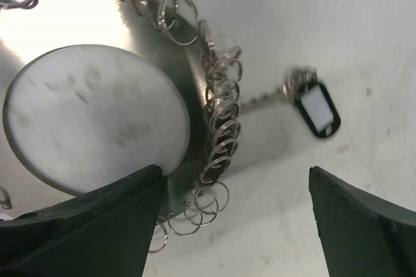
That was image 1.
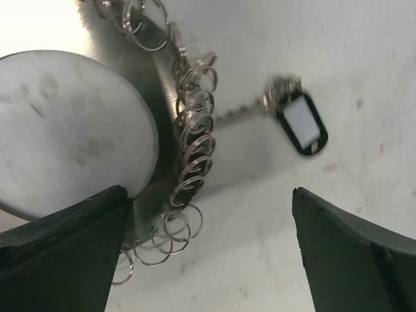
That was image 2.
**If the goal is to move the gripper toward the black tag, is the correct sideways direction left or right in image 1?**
Right

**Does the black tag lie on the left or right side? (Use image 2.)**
Right

